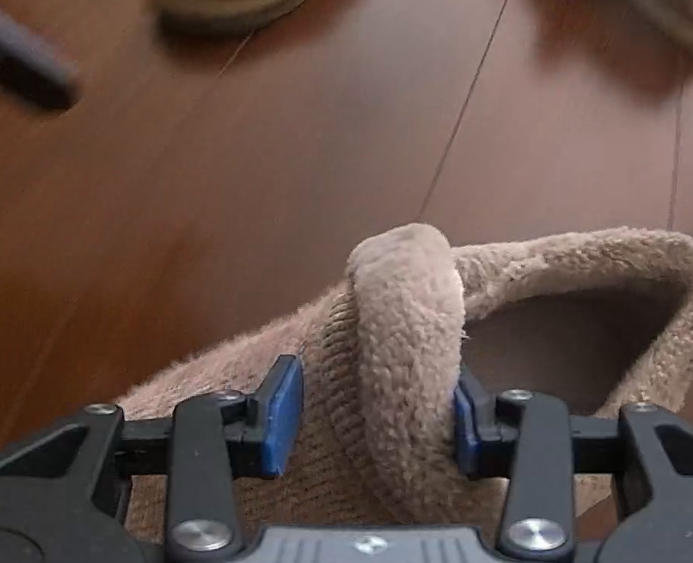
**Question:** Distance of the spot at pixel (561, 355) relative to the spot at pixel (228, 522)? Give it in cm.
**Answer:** 20.6 cm

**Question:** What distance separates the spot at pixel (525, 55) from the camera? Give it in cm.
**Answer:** 34.3 cm

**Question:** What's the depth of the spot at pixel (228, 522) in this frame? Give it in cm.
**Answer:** 6.3 cm

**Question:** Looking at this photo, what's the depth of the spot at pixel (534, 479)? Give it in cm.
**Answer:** 7.1 cm

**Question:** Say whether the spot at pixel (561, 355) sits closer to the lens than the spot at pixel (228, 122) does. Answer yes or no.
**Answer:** Yes

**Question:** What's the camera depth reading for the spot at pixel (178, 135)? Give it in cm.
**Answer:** 31.0 cm

